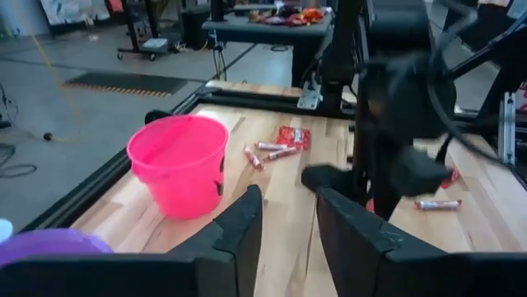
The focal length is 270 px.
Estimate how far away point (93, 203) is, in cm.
44.2
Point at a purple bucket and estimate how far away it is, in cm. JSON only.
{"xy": [50, 242], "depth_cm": 23.6}
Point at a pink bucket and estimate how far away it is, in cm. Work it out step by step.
Pixel: (176, 147)
Opposite edges: (177, 115), (177, 218)
Apparent span = 218 - 115 = 103 px
True span ≈ 16.7 cm
Distance = focal length * true span / apparent span = 270 * 16.7 / 103 = 43.8 cm
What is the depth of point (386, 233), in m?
0.067
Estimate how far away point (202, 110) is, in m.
0.729
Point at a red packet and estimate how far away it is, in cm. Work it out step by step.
Pixel: (293, 136)
Opposite edges: (279, 133), (310, 140)
Apparent span = sqrt((310 - 279)^2 + (140 - 133)^2) = 32 px
True span ≈ 7.2 cm
Distance = focal length * true span / apparent span = 270 * 7.2 / 32 = 60.8 cm
